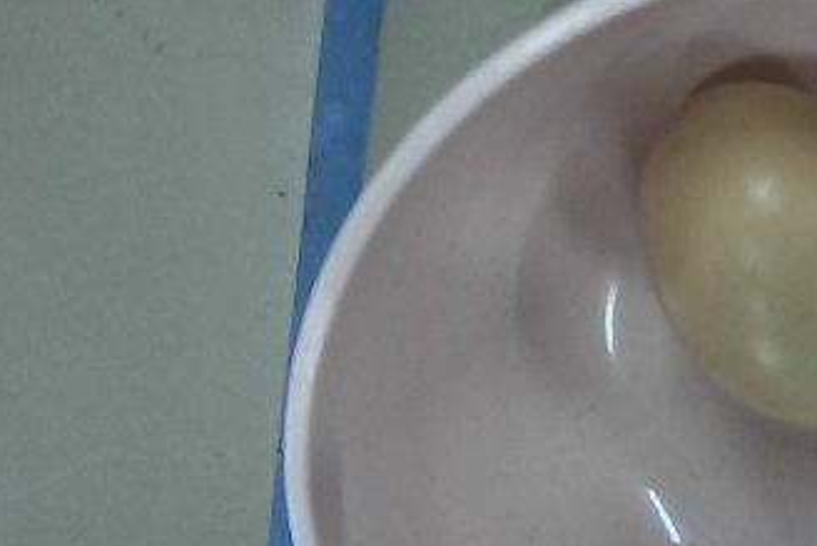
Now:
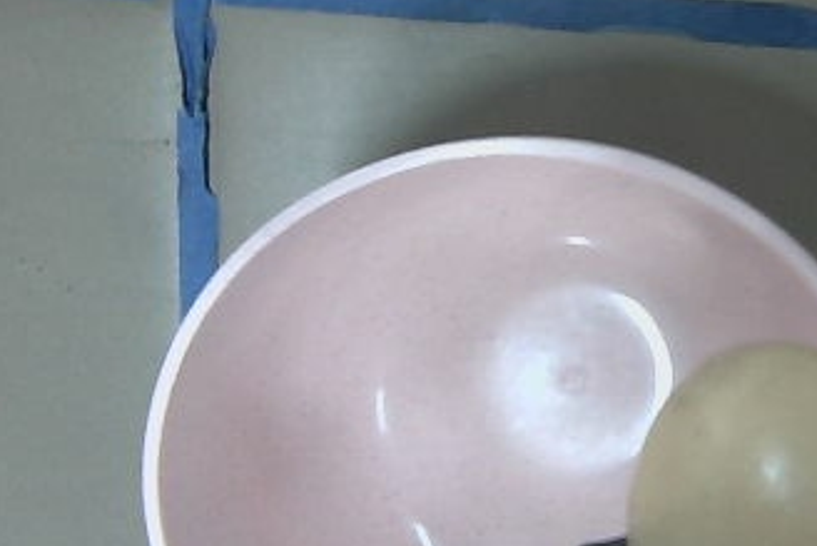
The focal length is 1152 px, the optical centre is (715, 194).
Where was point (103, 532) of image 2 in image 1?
[169, 383]
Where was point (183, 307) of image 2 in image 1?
[318, 100]
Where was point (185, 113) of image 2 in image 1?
out of view
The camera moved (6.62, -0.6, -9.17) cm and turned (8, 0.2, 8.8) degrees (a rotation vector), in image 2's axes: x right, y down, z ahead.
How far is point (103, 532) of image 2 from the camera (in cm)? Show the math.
Same point in image 1: (169, 383)
Lens distortion: small
Without the rotation = (169, 383) rotated by (-8, -0.2, -8.8) degrees = (192, 640)
Disparity in y = 640 - 532 = 108 px
Pixels from centre = 640 - 194 = 446 px
Depth = (focal length * move down - pixels from centre * move ahead) / disparity = (1152 * (-0.6) - 446 * (-9.17)) / 108 = (-691.2 - (-4089.82)) / 108 = 3398.62 / 108 = 31.5 cm
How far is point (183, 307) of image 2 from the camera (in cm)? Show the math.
Same point in image 1: (318, 100)
Lens distortion: small
Without the rotation = (318, 100) rotated by (-8, -0.2, -8.8) degrees = (315, 323)
Disparity in x = 315 - 183 = 132 px
Pixels from centre = 315 - 715 = -400 px
Depth = (focal length * move right - pixels from centre * move ahead) / disparity = (1152 * 6.62 - (-400) * (-9.17)) / 132 = (7626.24 - 3668) / 132 = 3958.24 / 132 = 30.0 cm
